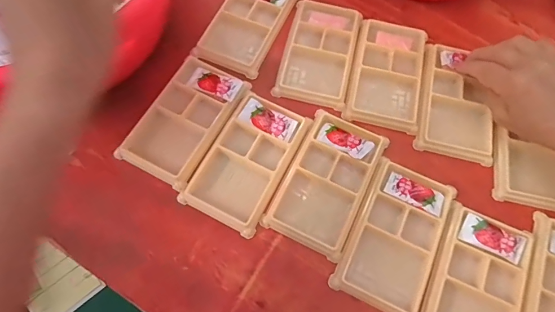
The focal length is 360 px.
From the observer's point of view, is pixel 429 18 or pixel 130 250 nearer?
pixel 130 250

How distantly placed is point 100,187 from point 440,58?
39.0 cm

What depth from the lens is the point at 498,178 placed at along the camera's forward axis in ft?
1.186

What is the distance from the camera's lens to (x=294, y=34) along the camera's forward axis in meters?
0.411

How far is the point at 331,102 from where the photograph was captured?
38.8 centimetres

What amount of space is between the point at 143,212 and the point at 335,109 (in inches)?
8.76

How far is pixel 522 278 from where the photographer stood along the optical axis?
0.321 metres

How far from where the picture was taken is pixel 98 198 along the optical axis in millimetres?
345

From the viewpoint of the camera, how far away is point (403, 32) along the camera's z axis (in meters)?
0.421

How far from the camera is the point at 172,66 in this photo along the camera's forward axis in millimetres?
403

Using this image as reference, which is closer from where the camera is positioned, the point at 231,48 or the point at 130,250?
the point at 130,250

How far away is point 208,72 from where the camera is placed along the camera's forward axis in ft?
1.282

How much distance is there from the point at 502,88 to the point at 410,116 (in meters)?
0.087

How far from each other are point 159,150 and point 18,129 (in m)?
0.176

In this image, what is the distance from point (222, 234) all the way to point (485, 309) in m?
0.245

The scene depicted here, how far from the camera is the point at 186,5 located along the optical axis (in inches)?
17.17

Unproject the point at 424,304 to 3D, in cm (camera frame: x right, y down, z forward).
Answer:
(13.0, 13.1, 31.5)

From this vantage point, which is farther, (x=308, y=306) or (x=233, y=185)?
(x=233, y=185)

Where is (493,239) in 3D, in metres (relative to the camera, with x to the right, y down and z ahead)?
(0.199, 0.077, 0.330)

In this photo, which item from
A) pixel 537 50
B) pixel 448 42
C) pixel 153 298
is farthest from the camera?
pixel 448 42

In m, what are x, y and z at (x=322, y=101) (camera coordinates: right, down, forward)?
(0.049, -0.060, 0.390)

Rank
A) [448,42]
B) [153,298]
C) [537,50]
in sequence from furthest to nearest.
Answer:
[448,42] → [537,50] → [153,298]
